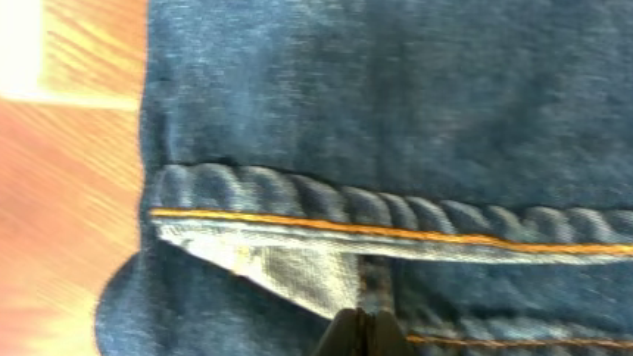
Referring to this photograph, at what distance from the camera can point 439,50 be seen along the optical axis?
21.9 centimetres

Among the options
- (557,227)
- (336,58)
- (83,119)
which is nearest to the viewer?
(557,227)

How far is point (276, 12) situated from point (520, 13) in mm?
114

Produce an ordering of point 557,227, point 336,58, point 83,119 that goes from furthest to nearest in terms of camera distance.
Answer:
point 83,119, point 336,58, point 557,227

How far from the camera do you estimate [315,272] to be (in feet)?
0.729

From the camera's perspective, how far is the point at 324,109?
0.227 meters

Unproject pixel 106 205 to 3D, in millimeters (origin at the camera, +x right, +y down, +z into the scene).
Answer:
(-115, 15, 276)

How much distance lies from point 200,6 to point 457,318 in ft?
0.637

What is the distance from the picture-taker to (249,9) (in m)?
0.231

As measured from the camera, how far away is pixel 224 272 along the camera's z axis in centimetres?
23.4

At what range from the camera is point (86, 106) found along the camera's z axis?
0.272 m

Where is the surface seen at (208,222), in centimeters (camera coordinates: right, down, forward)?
(-4.8, 2.0, 22.1)

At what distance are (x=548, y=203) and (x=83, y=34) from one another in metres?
0.254

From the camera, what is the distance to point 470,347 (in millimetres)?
213

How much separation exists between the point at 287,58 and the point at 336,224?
8.2 cm

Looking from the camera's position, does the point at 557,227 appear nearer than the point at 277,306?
Yes

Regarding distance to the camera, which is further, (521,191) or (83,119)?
(83,119)

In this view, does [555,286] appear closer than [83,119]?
Yes

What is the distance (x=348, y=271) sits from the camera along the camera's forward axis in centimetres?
22.0

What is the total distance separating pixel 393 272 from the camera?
22.1cm

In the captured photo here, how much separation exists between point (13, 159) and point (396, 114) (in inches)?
8.66

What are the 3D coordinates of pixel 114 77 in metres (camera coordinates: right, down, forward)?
(-0.107, -0.054, 0.265)

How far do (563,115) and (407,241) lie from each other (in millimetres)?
93
